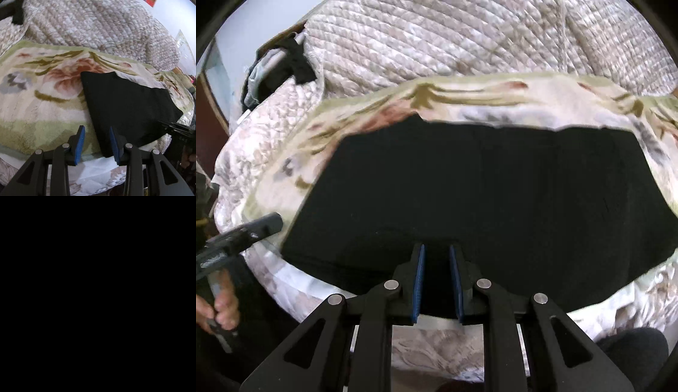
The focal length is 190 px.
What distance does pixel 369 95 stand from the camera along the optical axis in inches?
17.72

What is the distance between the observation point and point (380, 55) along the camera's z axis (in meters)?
0.40

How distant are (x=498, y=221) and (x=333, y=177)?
187 millimetres

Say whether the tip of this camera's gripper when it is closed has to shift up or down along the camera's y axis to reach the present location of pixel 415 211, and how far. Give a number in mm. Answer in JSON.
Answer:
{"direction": "up", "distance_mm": 29}

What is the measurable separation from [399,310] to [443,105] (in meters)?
0.31

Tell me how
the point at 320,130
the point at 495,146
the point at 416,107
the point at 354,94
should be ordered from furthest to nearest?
1. the point at 354,94
2. the point at 320,130
3. the point at 416,107
4. the point at 495,146

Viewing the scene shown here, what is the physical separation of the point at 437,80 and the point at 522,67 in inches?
9.55

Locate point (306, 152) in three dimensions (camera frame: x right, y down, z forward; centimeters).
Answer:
(-27.2, -10.5, 31.4)

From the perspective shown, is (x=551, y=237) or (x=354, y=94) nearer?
(x=551, y=237)

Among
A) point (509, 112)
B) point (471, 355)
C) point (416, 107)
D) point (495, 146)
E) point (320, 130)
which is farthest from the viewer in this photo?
point (320, 130)

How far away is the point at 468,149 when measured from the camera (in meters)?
0.18

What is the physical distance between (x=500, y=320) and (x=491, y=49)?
0.53 metres

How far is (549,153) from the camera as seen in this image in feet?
0.49

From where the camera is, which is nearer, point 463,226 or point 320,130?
point 463,226

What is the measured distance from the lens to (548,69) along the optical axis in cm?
34.4

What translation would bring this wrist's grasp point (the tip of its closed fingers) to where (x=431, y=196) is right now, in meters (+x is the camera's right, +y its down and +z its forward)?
(-0.004, -0.041, 0.023)

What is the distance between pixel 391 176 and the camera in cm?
17.6

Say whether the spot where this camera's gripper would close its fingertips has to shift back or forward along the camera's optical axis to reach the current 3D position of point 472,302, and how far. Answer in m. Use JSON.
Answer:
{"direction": "back", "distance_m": 0.062}

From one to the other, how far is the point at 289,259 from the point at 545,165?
10.63 inches

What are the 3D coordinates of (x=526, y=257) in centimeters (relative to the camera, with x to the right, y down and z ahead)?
(5.9, 3.5, 10.6)

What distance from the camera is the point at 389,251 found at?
5.10 inches

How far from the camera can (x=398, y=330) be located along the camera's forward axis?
4.56 inches

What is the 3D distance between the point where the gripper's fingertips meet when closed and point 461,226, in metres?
0.03

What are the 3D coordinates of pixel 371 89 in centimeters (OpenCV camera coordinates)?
(-20.2, -35.5, 48.2)

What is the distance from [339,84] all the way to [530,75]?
0.58 m

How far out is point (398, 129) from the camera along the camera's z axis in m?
0.23

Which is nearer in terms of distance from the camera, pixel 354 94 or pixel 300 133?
pixel 300 133
